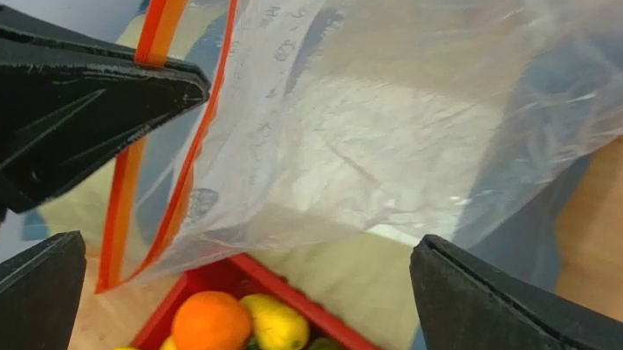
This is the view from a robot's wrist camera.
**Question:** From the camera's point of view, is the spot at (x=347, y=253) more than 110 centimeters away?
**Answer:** No

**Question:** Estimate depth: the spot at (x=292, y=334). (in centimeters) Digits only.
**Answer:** 51.3

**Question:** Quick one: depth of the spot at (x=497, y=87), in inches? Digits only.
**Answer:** 20.0

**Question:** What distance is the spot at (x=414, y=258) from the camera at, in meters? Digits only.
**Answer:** 0.150

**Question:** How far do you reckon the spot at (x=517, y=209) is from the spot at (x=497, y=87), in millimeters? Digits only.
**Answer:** 108

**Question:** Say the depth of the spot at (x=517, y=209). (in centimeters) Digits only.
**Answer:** 48.3

